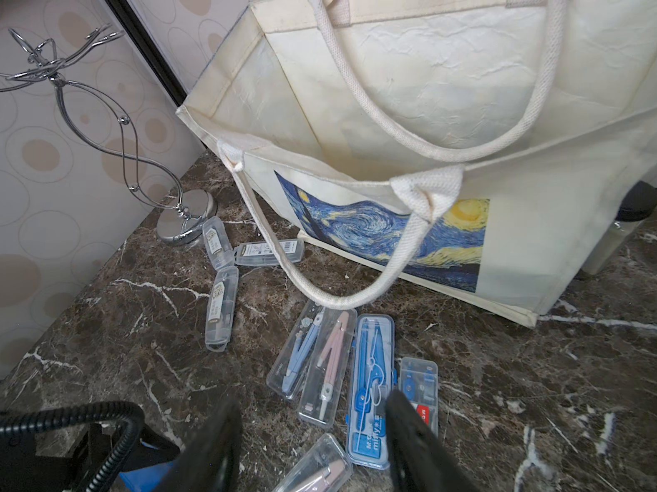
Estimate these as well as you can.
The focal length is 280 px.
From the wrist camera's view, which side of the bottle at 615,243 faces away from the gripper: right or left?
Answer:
right
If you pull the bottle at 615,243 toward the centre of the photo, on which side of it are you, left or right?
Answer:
left
